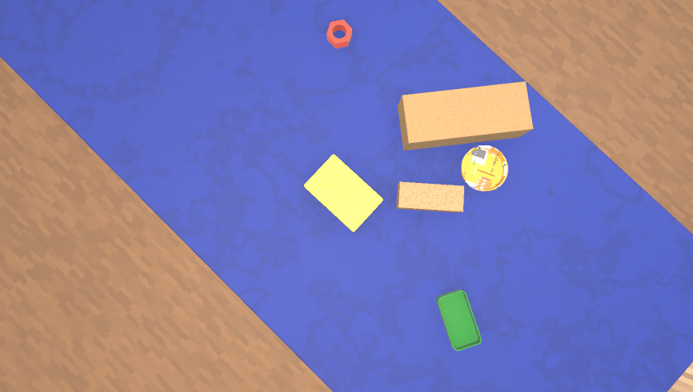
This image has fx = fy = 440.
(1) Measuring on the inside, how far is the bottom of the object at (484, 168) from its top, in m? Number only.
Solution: 0.012
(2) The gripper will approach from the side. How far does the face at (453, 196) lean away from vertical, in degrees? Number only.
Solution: 90
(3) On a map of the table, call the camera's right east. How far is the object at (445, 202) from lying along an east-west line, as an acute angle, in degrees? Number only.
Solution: 4
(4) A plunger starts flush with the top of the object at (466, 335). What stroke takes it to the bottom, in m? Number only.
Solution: 0.013
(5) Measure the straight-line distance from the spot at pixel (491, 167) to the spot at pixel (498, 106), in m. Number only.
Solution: 0.105
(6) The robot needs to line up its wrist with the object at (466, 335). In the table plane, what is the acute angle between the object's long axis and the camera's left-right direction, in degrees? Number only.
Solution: 72
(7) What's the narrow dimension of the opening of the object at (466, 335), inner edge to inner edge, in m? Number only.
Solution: 0.044
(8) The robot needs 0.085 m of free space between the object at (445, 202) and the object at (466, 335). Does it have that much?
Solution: yes
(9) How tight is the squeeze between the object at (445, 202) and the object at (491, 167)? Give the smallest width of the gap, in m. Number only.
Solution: 0.011
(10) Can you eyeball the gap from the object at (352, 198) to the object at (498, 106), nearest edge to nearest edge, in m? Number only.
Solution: 0.087
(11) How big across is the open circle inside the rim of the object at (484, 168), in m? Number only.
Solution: 0.072
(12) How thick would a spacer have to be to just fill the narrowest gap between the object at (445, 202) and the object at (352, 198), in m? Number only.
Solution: 0.025
